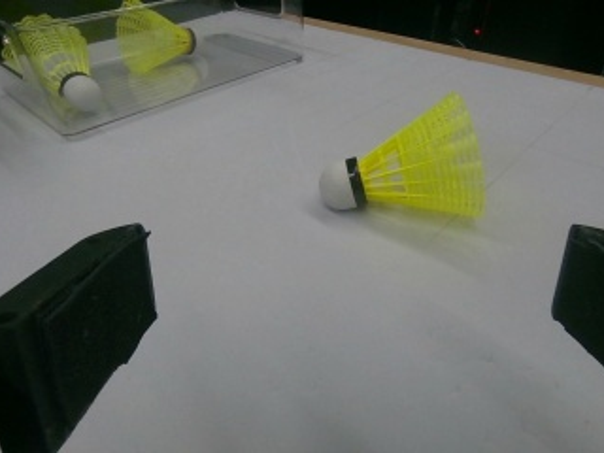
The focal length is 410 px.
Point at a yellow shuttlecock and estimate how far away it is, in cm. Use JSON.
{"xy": [153, 40], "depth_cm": 30.8}
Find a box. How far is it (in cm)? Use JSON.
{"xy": [97, 59], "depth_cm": 28.7}
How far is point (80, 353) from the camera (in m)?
0.06
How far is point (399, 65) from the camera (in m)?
0.42
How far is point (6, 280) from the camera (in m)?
0.19
